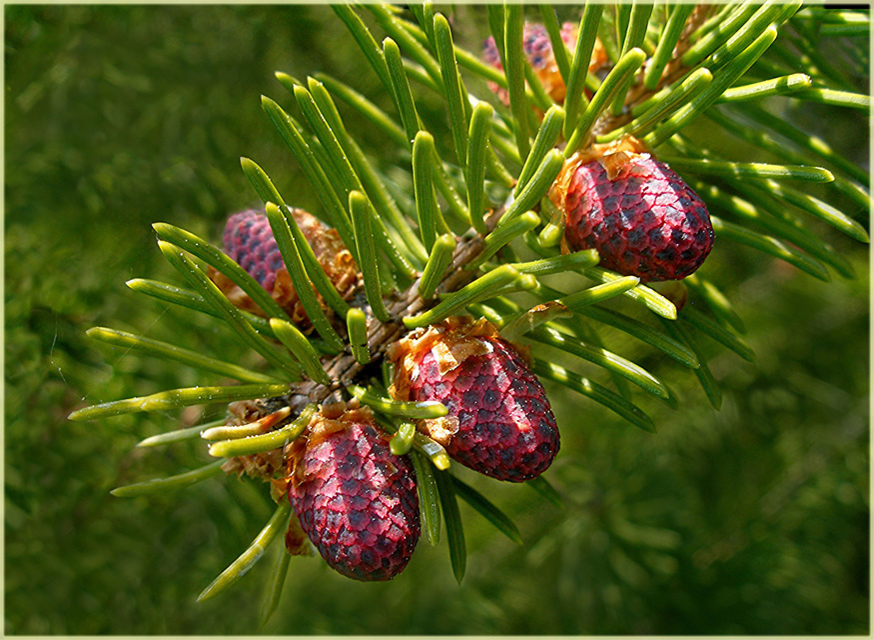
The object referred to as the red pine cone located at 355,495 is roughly 1.7 centimetres long.
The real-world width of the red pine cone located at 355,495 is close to 1.1 centimetres.
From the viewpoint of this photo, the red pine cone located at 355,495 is 9.2 centimetres away.
